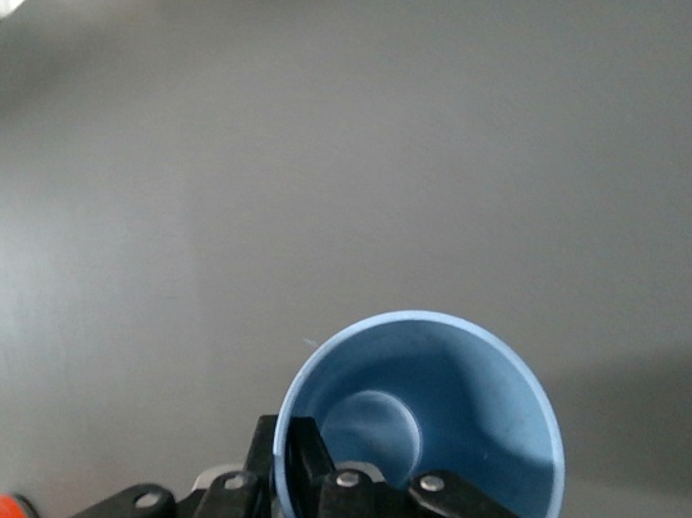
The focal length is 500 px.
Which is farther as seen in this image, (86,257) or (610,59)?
(86,257)

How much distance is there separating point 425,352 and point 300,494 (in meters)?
0.065

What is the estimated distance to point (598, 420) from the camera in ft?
1.031

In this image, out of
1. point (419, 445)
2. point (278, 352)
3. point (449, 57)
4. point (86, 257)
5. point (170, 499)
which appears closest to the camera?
point (170, 499)

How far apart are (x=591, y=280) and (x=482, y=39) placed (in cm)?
17.3

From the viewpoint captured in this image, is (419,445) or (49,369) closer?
(419,445)

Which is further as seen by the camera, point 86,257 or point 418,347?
point 86,257

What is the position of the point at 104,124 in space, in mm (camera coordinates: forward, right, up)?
(579, -285, 159)

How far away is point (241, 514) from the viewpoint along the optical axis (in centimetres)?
10.1

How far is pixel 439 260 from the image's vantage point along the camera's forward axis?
366 mm

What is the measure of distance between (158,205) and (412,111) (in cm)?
30.4

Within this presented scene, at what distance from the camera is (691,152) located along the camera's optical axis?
28.3cm

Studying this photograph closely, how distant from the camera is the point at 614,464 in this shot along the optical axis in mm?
311

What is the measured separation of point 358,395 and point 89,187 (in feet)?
1.741

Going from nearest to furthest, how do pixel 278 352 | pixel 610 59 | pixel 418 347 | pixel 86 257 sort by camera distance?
pixel 418 347 < pixel 610 59 < pixel 278 352 < pixel 86 257

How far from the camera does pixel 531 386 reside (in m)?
0.144

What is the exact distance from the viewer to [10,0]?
67.8 centimetres

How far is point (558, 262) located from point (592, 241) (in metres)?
0.023

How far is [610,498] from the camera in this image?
313 mm

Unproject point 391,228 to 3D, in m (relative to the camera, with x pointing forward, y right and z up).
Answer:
(0.386, 0.035, 0.023)

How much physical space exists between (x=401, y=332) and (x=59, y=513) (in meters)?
0.801

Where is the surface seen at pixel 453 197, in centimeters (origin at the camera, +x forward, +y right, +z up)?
(35.8, 7.5, 4.3)

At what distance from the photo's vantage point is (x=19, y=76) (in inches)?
26.75
